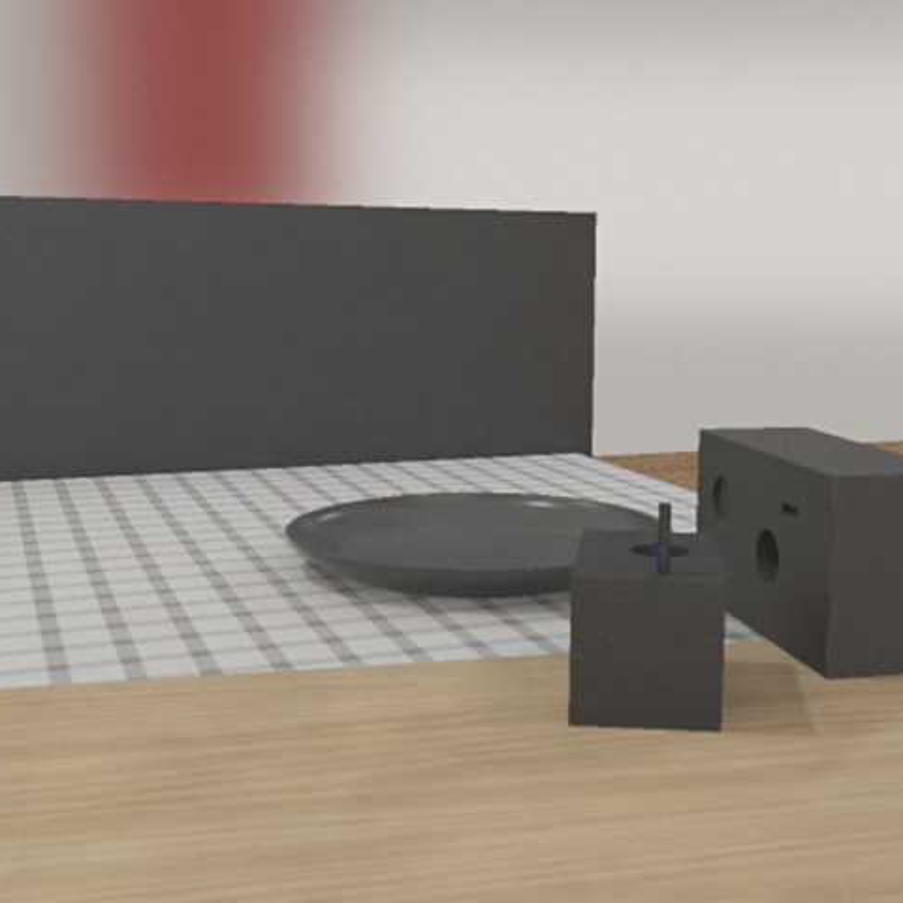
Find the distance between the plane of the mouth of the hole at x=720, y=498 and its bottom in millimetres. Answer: 4
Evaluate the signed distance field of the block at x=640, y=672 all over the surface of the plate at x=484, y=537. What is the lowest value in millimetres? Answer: 71
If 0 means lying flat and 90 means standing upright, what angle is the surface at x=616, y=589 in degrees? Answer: 90
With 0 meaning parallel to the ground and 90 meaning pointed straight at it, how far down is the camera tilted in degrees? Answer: 8
